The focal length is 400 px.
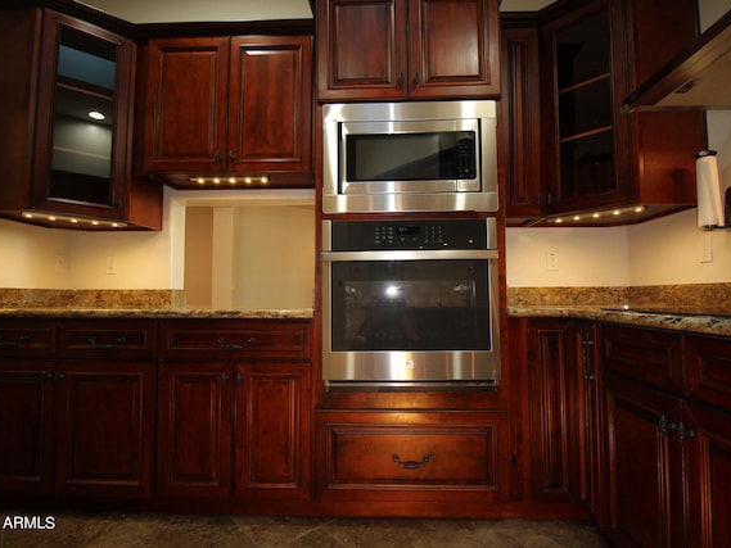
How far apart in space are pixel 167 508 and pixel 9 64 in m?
2.29

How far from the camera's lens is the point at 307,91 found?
207cm

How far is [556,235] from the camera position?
2.35 m

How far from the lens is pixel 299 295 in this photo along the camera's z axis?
5348 millimetres

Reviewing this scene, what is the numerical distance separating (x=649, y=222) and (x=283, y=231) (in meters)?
4.17

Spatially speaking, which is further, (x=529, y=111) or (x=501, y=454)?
(x=529, y=111)

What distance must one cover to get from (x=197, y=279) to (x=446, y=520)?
461cm

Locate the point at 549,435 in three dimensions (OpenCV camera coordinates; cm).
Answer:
(81, 71, 174)

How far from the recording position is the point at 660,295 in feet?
6.60

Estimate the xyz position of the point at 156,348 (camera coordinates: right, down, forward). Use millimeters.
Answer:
(-938, 334, 1814)

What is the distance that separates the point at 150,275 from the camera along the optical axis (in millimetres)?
2471

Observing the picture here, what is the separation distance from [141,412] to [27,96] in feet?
5.36

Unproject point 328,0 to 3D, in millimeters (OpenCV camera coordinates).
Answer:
(-171, -1267, 1852)

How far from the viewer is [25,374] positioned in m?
1.85

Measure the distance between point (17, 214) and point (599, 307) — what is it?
125 inches

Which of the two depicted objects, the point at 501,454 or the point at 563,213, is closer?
the point at 501,454

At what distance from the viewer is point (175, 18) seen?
2.59 m

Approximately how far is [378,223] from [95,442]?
160cm

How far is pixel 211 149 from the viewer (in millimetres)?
2094

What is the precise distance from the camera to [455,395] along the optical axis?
173 cm
